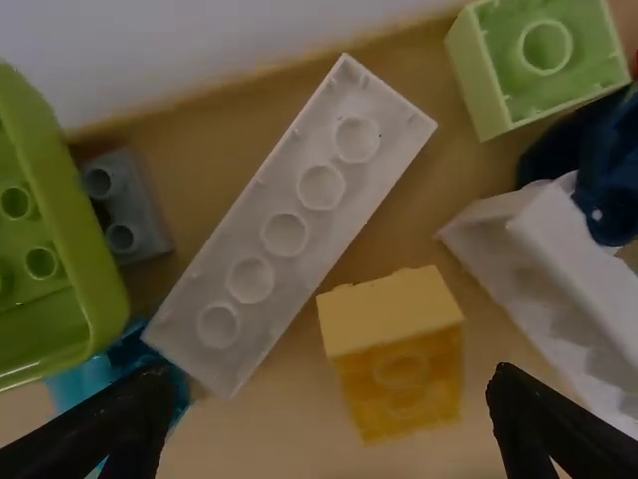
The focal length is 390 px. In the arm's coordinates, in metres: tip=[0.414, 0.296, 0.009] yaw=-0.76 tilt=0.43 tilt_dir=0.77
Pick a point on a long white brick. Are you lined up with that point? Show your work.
Long white brick: at (284, 230)
Where the gripper would land: (329, 383)
Gap right in the image ≈ -0.012 m
Gap up in the image ≈ 0.037 m
Image right, in the arm's axes = (cos(yaw), sin(yaw)) = (cos(-0.76), sin(-0.76)) = (0.725, -0.689)
Image up, in the arm's axes = (-sin(yaw), cos(yaw)) = (0.689, 0.725)
Move = gap right × image right + gap up × image up = -0.012 × (0.725, -0.689) + 0.037 × (0.689, 0.725) = (0.017, 0.035) m
Goal = tip + move = (0.414, 0.296) + (0.017, 0.035) = (0.431, 0.331) m
Distance to move = √(0.017² + 0.035²) = 0.039 m
Lined up (within 0.02 m)? 0.039 ≥ 0.02, so no
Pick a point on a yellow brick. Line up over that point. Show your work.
Yellow brick: at (404, 374)
Where the gripper would land: (329, 383)
Gap right in the image ≈ 0.018 m
Gap up in the image ≈ 0.001 m
Image right, in the arm's axes = (cos(yaw), sin(yaw)) = (cos(-0.76), sin(-0.76)) = (0.725, -0.689)
Image up, in the arm's axes = (-sin(yaw), cos(yaw)) = (0.689, 0.725)
Move = gap right × image right + gap up × image up = 0.018 × (0.725, -0.689) + 0.001 × (0.689, 0.725) = (0.014, -0.012) m
Goal = tip + move = (0.414, 0.296) + (0.014, -0.012) = (0.428, 0.284) m
Distance to move = √(0.014² + (-0.012)²) = 0.018 m
Lined up to begin with (within 0.02 m)? 0.018 < 0.02, so yes
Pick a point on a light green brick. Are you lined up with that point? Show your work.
Light green brick: at (543, 60)
Where the gripper would land: (329, 383)
Gap right in the image ≈ 0.055 m
Gap up in the image ≈ 0.080 m
Image right, in the arm's axes = (cos(yaw), sin(yaw)) = (cos(-0.76), sin(-0.76)) = (0.725, -0.689)
Image up, in the arm's axes = (-sin(yaw), cos(yaw)) = (0.689, 0.725)
Move = gap right × image right + gap up × image up = 0.055 × (0.725, -0.689) + 0.080 × (0.689, 0.725) = (0.095, 0.020) m
Goal = tip + move = (0.414, 0.296) + (0.095, 0.020) = (0.509, 0.316) m
Distance to move = √(0.095² + 0.020²) = 0.097 m
Lined up (within 0.02 m)? 0.097 ≥ 0.02, so no
